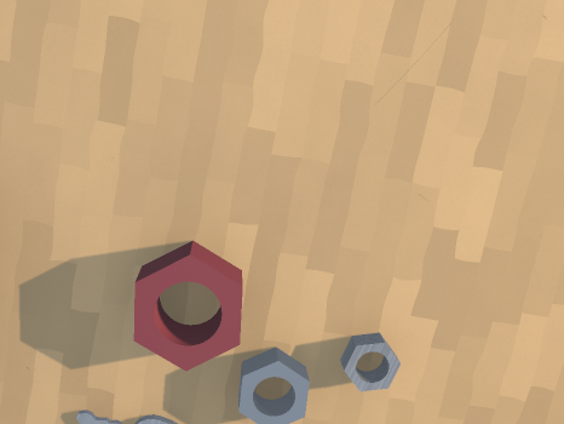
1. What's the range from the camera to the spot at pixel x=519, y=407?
292 mm
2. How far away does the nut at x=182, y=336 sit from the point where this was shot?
262 mm
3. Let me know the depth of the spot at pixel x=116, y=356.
275 mm
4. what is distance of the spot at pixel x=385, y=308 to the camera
279 mm
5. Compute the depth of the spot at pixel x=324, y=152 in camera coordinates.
264 mm
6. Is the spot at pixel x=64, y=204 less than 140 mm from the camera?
no
